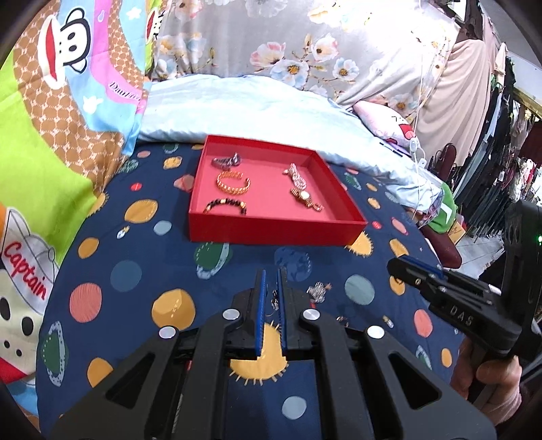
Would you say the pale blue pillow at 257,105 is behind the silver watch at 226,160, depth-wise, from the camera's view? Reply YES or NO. YES.
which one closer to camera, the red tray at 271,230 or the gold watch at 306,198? red tray
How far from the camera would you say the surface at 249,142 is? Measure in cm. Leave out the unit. 41.1
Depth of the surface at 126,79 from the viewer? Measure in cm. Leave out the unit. 39.3
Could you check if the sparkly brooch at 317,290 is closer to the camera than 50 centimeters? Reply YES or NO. YES.
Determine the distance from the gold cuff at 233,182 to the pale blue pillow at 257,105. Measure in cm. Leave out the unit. 50.2
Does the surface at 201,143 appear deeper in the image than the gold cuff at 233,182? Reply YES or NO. YES.
